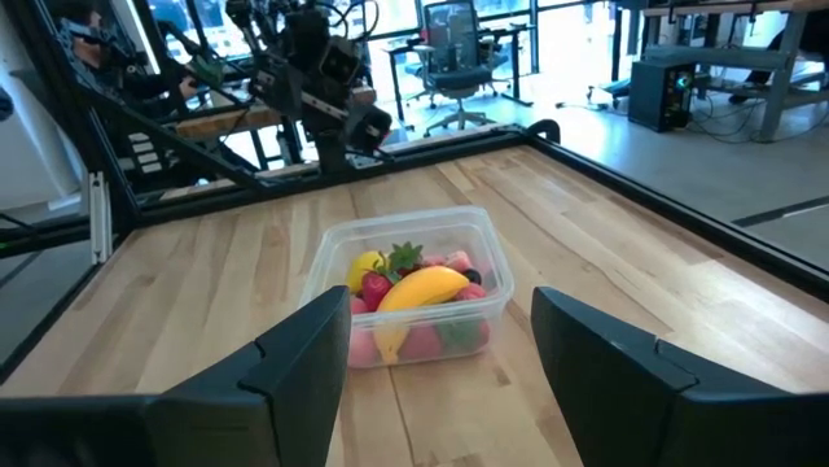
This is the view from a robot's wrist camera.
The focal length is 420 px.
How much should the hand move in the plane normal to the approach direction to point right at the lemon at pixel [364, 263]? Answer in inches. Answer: 2.4 to the left, then 4.8 down
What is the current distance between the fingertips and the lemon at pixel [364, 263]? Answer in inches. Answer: 12.8
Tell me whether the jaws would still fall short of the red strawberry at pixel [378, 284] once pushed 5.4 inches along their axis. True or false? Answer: True
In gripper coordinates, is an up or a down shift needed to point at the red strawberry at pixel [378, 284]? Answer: down
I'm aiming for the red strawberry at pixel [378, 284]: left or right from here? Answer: left
